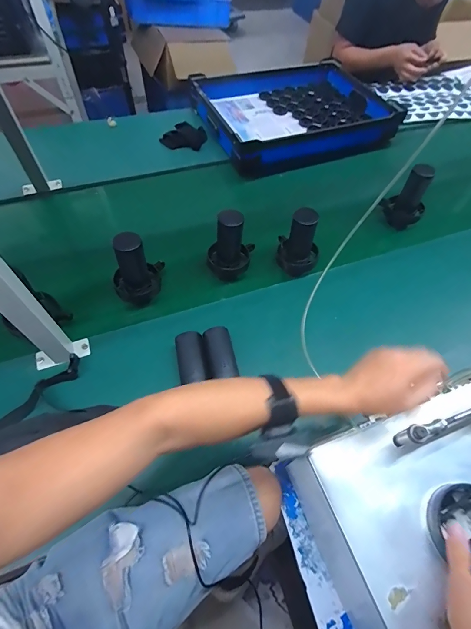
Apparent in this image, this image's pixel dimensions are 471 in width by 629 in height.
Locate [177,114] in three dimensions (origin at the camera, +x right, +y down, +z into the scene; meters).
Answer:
(-0.216, -0.748, 1.210)

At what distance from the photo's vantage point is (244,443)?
0.615 m

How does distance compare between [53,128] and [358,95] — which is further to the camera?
[358,95]

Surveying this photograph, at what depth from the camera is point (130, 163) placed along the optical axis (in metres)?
1.208

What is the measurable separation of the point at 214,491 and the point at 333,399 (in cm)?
23.5

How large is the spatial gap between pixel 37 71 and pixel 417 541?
1928 millimetres

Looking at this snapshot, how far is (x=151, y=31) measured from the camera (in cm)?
212.4

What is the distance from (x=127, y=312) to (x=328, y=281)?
469 mm

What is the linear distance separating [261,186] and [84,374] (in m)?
0.754

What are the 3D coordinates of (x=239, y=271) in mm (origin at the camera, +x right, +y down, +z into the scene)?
(10, -104, 781)

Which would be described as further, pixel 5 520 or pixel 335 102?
pixel 335 102

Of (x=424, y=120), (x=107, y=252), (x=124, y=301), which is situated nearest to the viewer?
(x=124, y=301)

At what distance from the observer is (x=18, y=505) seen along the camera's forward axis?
0.744 ft

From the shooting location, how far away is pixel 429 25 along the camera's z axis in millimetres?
1370

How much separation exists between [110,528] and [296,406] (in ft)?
1.038

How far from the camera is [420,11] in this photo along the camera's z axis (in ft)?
4.339

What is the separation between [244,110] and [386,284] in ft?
2.931

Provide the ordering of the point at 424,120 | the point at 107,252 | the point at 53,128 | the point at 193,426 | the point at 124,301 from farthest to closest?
the point at 424,120
the point at 53,128
the point at 107,252
the point at 124,301
the point at 193,426

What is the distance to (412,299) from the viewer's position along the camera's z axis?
783 millimetres

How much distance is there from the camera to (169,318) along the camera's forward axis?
0.695 metres

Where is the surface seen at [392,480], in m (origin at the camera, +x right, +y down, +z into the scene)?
(0.212, 0.223, 0.436)

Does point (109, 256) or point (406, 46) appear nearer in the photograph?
point (109, 256)

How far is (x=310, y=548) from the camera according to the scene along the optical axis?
517 mm
